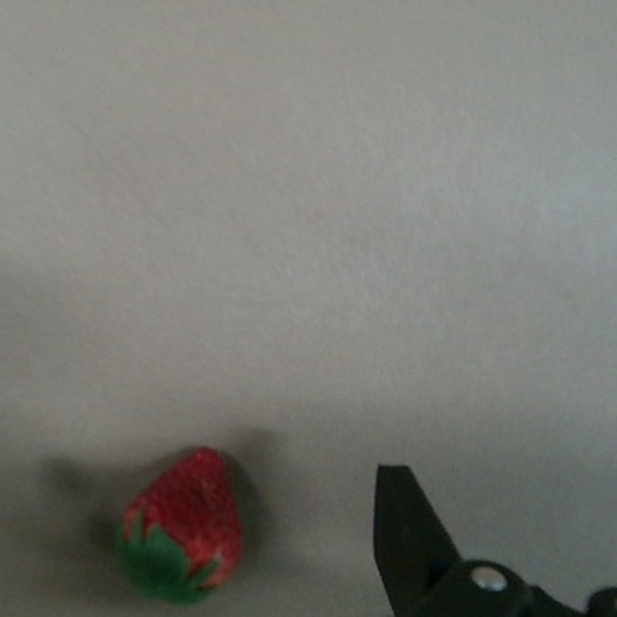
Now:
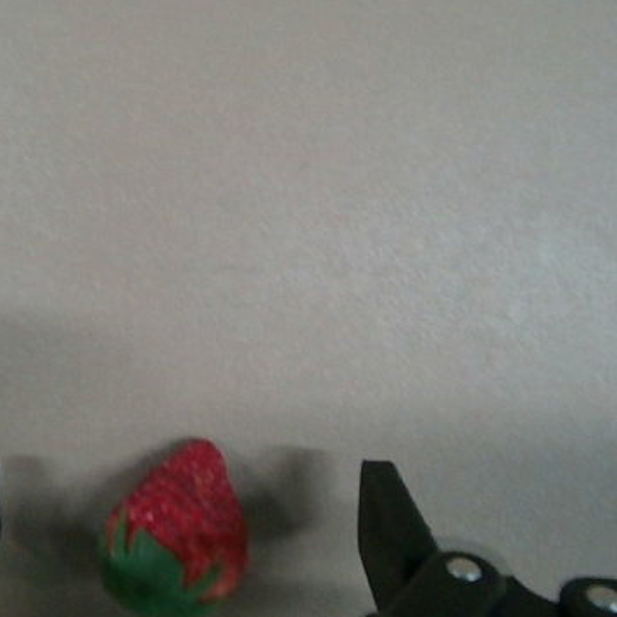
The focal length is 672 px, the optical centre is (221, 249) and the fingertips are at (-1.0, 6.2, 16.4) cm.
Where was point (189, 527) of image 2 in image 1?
[197, 525]
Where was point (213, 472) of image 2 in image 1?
[218, 478]
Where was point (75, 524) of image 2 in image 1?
[89, 508]
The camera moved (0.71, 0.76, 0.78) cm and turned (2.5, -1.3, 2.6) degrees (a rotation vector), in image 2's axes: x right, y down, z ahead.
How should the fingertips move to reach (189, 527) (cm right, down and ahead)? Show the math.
Match in image 1: (197, 525)
Lens distortion: small
Without the rotation = (197, 525) rotated by (-2.5, 1.3, -2.6) degrees = (225, 560)
Shift in x = 225 - 189 = 36 px
Pixels from centre = 225 - 221 = 4 px
Depth = (focal length * move right - pixels from centre * move ahead) / shift = (672 * 0.71 - 4 * 0.78) / 36 = (477.12 - 3.12) / 36 = 474 / 36 = 13.2 cm
Right of the camera = (x - centre x) * depth / focal length = (189 - 221) * 13.2 / 672 = -0.6 cm
Down from the camera = (y - centre y) * depth / focal length = (527 - 249) * 13.2 / 672 = 5.5 cm
Offset = (right, down, depth) - fingertips = (-0.6, 5.5, 13.2) - (-1.0, 6.2, 16.4) = (0.4, -0.7, -3.2) cm
Is that point where the fingertips would close? maybe
